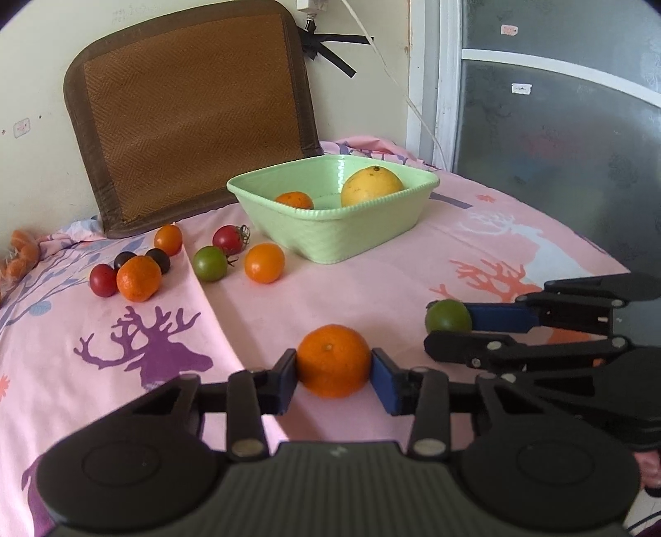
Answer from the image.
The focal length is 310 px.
Input: How much larger is the depth of the orange tomato seen at column 264, row 263 than that of the orange mandarin seen at column 334, row 360? No need to be exact. Write numbers in words.
Output: Nine centimetres
Input: Please determine how far apart the green tomato seen at column 210, row 263 and the orange tomato seen at column 264, row 263 are. No need to be exact. Write numbers in words.
Output: Five centimetres
Input: Need to know the nearer one: the spot at column 214, row 80 or the red tomato seen at column 228, row 239.
Output: The red tomato seen at column 228, row 239
